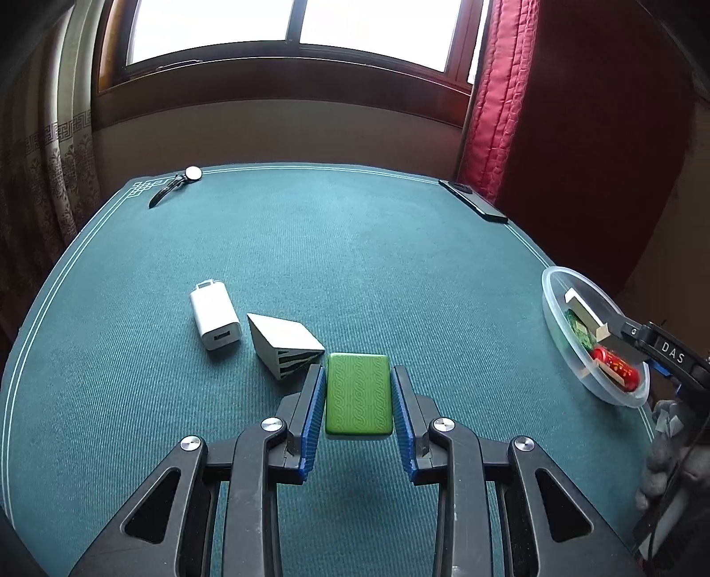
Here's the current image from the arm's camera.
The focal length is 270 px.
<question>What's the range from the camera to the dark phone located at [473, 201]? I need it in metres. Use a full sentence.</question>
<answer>The camera sees the dark phone located at [473, 201] at a depth of 0.472 m.</answer>
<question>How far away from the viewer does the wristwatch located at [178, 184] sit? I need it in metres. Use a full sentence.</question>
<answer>The wristwatch located at [178, 184] sits 0.339 m from the camera.</answer>
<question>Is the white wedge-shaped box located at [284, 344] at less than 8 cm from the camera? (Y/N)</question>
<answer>N</answer>
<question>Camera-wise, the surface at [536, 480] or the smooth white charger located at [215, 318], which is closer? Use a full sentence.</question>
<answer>Of the surface at [536, 480] and the smooth white charger located at [215, 318], nearest the camera position is the surface at [536, 480].</answer>
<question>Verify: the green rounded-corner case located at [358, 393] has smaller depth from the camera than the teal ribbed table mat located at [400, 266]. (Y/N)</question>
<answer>Y</answer>
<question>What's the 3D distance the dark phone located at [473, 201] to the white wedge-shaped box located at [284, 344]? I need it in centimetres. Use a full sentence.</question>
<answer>The actual distance between the dark phone located at [473, 201] and the white wedge-shaped box located at [284, 344] is close to 47.4 cm.</answer>
